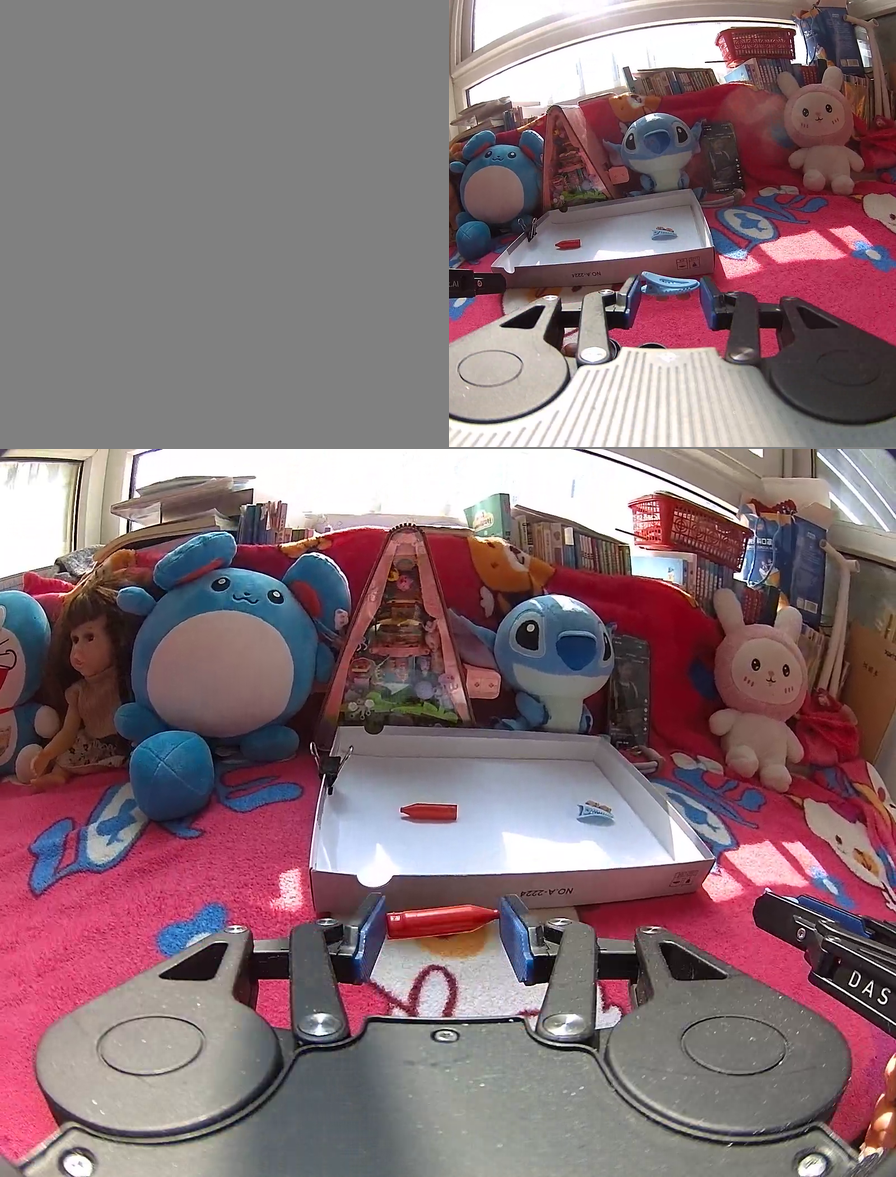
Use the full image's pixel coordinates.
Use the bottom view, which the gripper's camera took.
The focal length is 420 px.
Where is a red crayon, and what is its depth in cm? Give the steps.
Location: (429, 812)
Opposite edges: (399, 812), (457, 813)
Span in the image = √((457 − 399)² + (813 − 812)²) = 58 px
Physical span ≈ 4.7 cm
Distance from the camera = focal length × physical span ÷ span in the image = 420 × 4.7 ÷ 58 = 34.0 cm
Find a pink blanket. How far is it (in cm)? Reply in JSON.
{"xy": [139, 875], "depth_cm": 24.6}
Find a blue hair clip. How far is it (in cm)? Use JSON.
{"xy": [596, 812], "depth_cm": 36.9}
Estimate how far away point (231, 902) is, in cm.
24.2
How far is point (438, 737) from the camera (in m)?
0.44
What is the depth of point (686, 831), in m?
0.32
